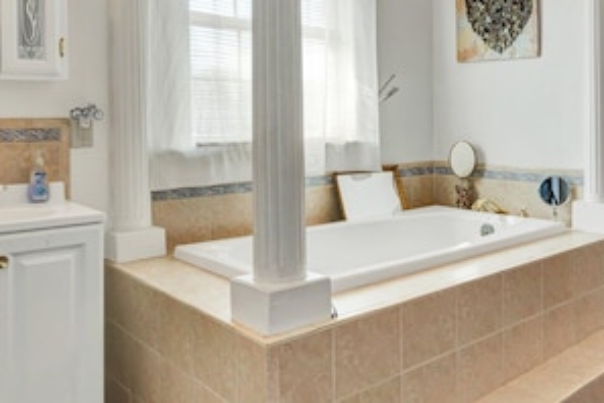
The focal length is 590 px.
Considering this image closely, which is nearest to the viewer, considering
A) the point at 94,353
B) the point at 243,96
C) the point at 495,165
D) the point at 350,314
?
the point at 350,314

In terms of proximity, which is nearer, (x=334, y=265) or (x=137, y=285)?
(x=137, y=285)

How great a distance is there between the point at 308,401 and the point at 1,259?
96 cm

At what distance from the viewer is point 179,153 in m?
2.66

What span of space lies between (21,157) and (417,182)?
2054 mm

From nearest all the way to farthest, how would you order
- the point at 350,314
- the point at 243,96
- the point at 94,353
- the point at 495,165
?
1. the point at 350,314
2. the point at 94,353
3. the point at 243,96
4. the point at 495,165

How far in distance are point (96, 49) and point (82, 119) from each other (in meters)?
0.28

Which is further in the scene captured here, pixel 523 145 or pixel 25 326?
pixel 523 145

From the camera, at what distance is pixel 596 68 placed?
2511mm

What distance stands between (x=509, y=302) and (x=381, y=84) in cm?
159

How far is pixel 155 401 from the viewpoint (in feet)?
6.97

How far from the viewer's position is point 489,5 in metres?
3.14

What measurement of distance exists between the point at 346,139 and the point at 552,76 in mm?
1136

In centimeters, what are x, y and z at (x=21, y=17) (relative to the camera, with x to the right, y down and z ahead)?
(-95, -65, 219)

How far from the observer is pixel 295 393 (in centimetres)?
163

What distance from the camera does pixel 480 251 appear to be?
92.4 inches

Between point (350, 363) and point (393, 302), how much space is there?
0.22 m

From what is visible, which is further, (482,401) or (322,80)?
(322,80)

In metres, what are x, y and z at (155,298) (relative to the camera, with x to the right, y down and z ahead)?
(-0.45, 0.30, 2.09)

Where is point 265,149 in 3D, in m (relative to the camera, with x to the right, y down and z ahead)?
(-0.09, -0.15, 1.66)

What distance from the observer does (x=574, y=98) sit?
2803 millimetres

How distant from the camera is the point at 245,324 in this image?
1704mm

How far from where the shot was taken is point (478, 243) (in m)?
2.37
